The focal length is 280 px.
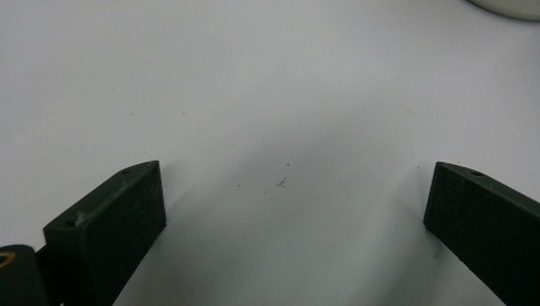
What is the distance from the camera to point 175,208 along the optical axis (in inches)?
3.99

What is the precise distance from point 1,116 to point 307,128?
132 mm

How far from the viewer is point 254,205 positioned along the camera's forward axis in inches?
4.01

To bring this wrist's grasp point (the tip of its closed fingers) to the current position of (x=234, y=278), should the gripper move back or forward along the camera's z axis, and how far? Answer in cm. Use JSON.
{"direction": "back", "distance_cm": 2.2}

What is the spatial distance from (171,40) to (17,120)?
0.076 m

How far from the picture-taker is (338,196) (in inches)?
4.07

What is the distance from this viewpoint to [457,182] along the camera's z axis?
74mm

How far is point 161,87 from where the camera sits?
0.414 feet

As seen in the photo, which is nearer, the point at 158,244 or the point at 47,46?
the point at 158,244

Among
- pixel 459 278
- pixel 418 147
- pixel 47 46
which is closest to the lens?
pixel 459 278

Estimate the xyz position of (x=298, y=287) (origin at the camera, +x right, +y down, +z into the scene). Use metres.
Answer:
(0.009, 0.044, 0.090)

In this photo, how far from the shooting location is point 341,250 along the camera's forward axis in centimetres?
9.5

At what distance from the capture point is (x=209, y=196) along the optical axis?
0.339 ft

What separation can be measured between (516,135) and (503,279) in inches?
3.20

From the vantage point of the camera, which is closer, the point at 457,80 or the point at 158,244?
the point at 158,244

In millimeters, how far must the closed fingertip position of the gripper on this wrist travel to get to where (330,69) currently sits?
53

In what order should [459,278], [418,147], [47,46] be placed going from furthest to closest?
[47,46]
[418,147]
[459,278]

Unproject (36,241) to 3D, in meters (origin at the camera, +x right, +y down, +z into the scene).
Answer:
(-0.081, 0.030, 0.094)

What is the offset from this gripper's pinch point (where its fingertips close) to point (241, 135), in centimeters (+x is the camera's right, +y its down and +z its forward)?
(-2.2, -1.5, 0.1)

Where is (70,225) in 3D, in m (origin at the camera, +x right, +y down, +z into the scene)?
(-0.038, 0.014, 0.053)

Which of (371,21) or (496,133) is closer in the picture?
(496,133)

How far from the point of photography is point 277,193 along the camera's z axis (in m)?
0.104

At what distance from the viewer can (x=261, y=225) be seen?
99 mm

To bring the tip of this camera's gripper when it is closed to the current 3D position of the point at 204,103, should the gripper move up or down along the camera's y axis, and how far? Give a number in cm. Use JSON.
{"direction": "up", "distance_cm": 2.9}

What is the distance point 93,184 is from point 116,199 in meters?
0.054

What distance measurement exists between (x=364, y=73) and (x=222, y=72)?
0.220 feet
